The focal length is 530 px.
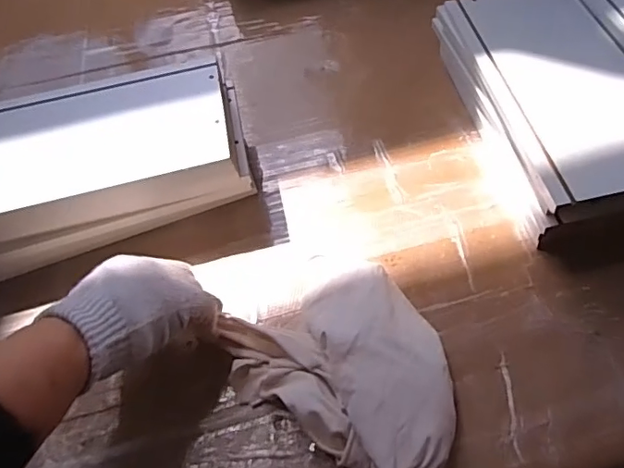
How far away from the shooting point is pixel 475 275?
49.0cm

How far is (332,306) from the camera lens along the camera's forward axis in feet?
1.50

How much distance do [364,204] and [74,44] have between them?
48.9cm

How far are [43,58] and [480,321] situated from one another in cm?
66.2

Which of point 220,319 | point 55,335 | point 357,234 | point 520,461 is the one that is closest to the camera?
point 55,335

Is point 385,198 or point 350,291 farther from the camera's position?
point 385,198

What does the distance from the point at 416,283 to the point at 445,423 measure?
129 mm

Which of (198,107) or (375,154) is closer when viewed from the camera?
(198,107)

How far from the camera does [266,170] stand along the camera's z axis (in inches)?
22.98

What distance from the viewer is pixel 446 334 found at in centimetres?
46.2

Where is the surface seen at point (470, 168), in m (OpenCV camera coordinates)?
(0.171, -0.071, 0.547)

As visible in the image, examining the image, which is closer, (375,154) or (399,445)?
(399,445)

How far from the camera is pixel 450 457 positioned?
41.4 centimetres

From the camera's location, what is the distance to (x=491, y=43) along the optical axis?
0.54 metres

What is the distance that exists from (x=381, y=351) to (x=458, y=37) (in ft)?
1.18

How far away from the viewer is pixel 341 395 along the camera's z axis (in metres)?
0.42

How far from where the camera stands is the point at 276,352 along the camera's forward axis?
46.8 cm

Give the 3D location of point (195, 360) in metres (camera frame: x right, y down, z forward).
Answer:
(-0.099, 0.107, 0.488)

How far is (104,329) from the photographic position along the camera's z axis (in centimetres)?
38.7

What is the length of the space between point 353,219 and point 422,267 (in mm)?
88

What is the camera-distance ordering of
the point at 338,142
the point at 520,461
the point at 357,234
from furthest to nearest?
the point at 338,142 > the point at 357,234 > the point at 520,461

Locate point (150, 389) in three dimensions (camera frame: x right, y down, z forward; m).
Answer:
(-0.132, 0.127, 0.475)

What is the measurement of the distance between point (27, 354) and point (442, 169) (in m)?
0.40
